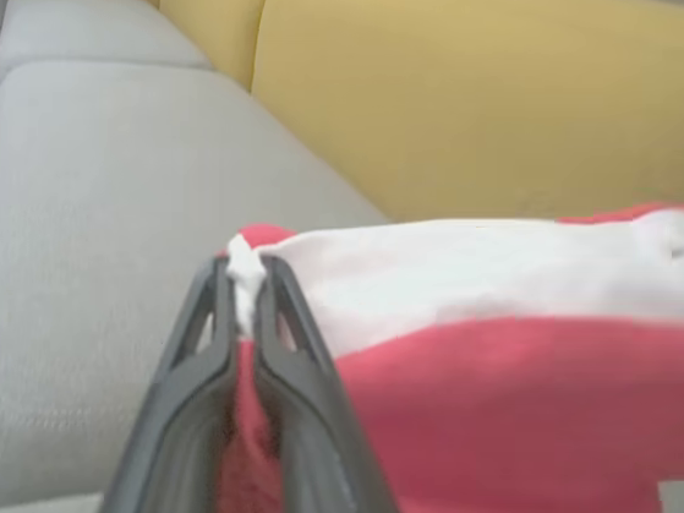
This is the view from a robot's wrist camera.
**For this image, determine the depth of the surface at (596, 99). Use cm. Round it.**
About 68 centimeters.

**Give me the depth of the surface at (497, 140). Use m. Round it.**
About 0.79 meters.

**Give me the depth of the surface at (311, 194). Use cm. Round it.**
About 89 centimeters.

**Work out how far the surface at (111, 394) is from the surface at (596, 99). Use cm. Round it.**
About 57 centimeters.

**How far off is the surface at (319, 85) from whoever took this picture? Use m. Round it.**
About 1.19 meters.

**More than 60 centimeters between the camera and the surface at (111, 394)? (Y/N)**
N.

